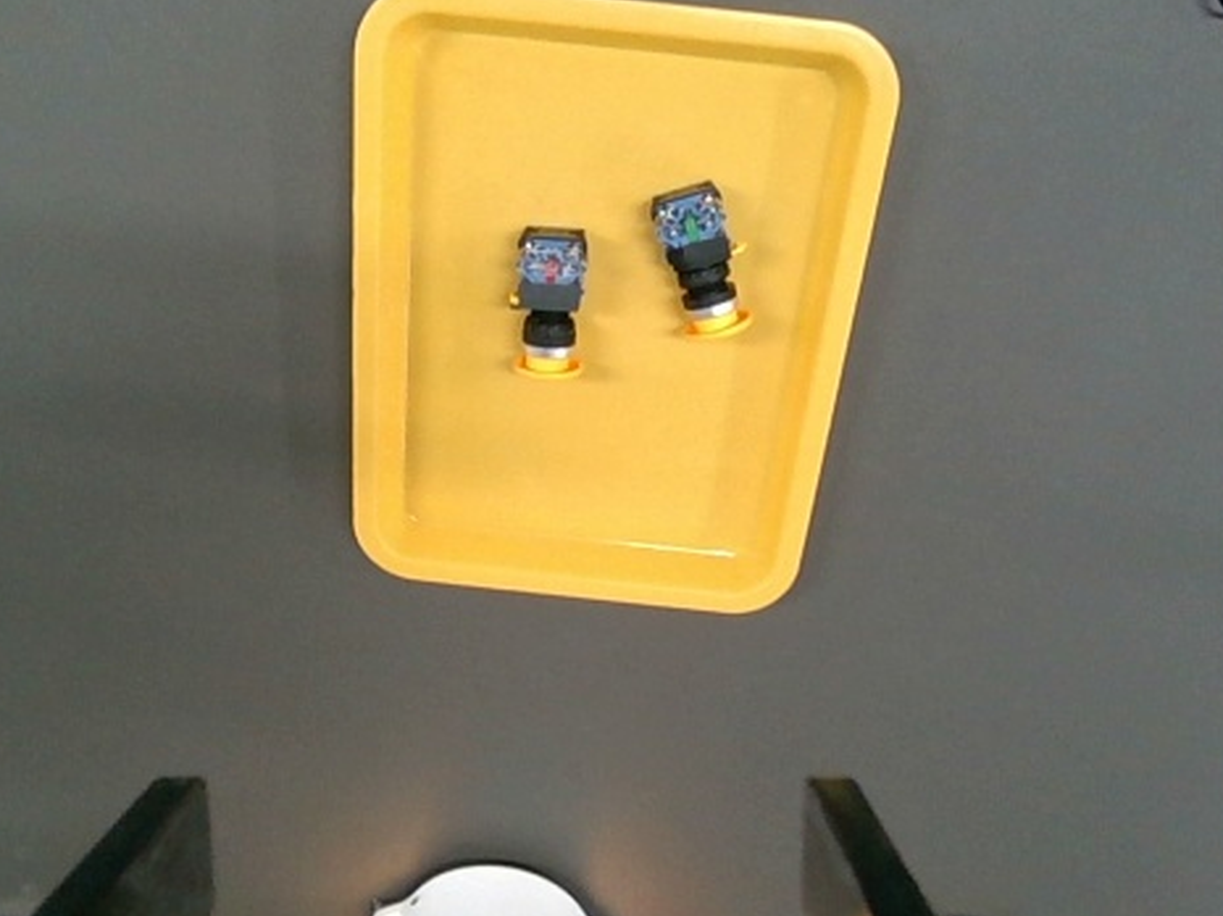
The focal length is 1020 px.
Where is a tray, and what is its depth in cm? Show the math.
Position in the image: (598, 504)
Endpoints: (571, 595), (635, 1)
Span in the image = sqrt((635 - 571)^2 + (595 - 1)^2) = 597 px
True span ≈ 33.3 cm
Distance from the camera = focal length * true span / span in the image = 1020 * 33.3 / 597 = 56.9 cm
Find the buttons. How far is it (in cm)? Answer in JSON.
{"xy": [551, 298], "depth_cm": 53.8}
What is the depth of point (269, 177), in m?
0.553
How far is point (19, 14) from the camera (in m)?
0.525
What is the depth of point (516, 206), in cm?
55.0
